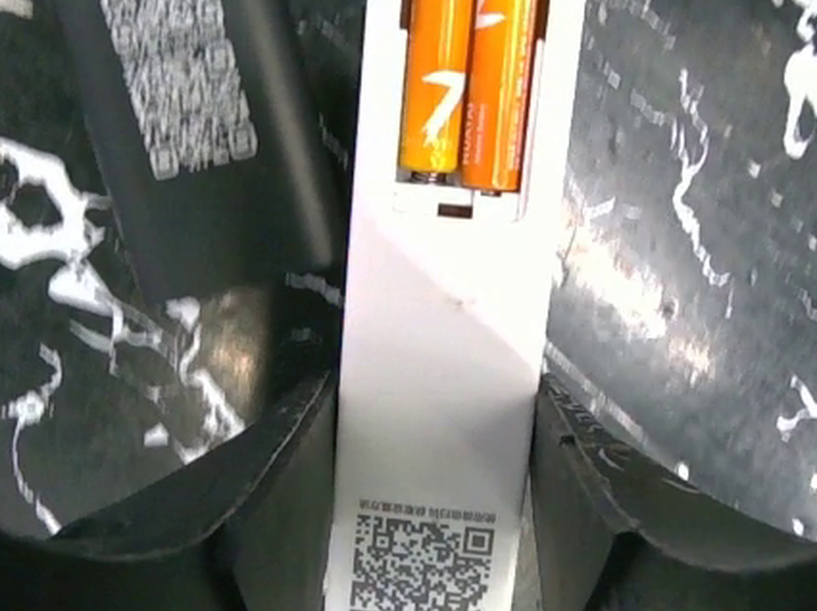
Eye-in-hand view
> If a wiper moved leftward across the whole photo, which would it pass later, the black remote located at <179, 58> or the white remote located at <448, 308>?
The black remote
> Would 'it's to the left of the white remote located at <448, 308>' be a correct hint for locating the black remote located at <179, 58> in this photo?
Yes
